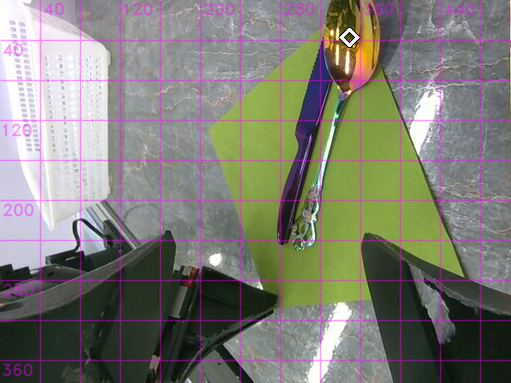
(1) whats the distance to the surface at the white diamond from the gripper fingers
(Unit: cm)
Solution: 13.6 cm
